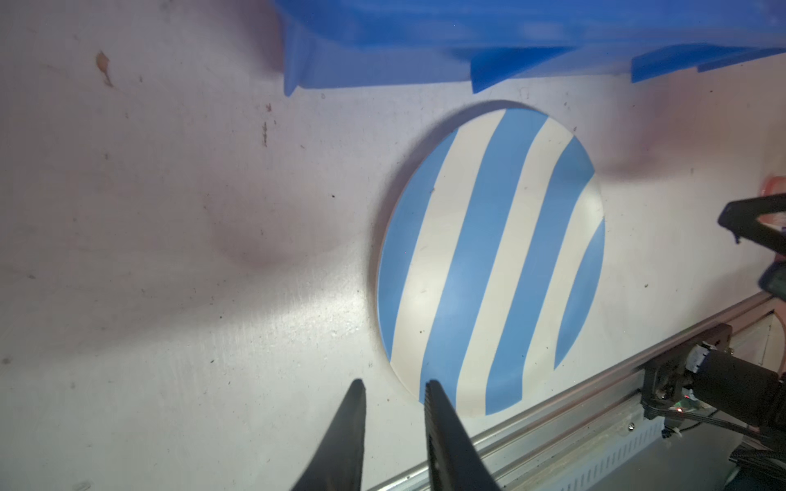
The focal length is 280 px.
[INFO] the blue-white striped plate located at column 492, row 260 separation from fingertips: 123 millimetres
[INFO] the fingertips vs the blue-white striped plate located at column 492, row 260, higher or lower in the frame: lower
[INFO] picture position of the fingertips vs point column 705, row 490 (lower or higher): higher
